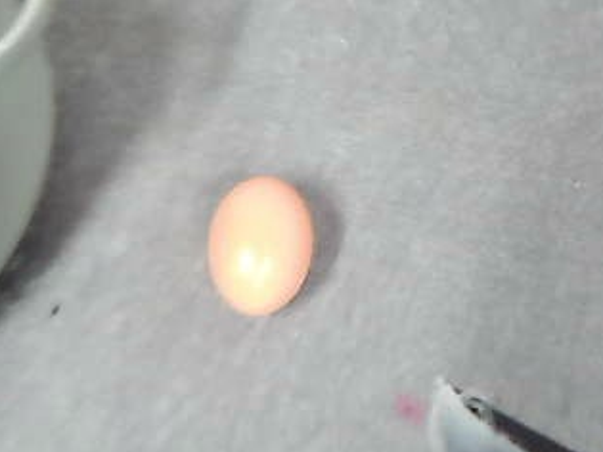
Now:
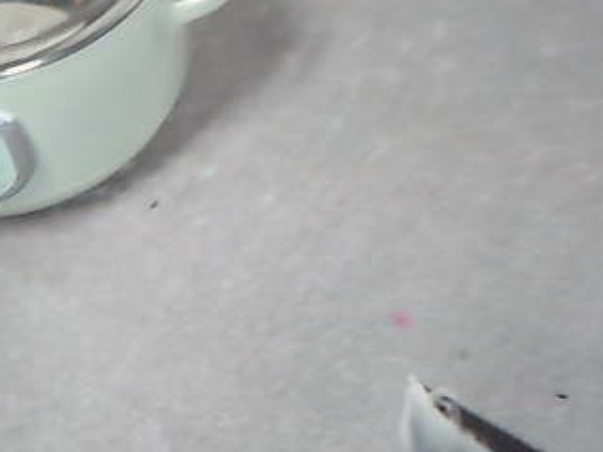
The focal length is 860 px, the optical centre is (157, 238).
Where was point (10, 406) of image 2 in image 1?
out of view
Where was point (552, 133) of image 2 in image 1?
[578, 67]
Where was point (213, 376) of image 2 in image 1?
out of view
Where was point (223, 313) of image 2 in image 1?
[163, 449]
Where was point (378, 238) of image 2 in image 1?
[356, 289]
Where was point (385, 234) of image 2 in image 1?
[366, 280]
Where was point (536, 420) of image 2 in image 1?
out of view
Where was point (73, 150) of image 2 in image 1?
out of view
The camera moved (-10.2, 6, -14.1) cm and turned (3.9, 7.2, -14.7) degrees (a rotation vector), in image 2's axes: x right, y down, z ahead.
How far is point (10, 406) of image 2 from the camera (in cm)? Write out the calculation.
In image 1: out of view, so can't triangulate
Estimated depth ≈ 45.8 cm
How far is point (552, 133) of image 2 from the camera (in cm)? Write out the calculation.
In image 1: (578, 67)
Lens distortion: small
Corrected for the turn = (578, 67) rotated by (-3.9, -7.2, 14.7) degrees = (470, 226)
Shift in y = 226 − 133 = 93 px
Pixels from centre = 226 − 238 = -12 px
Depth = (focal length × move down − pixels from centre × move ahead) ÷ shift = (860 × 6 − (-12) × (-14.1)) ÷ 93 = (5160 − 169.2) ÷ 93 = 4990.8 ÷ 93 = 53.7 cm
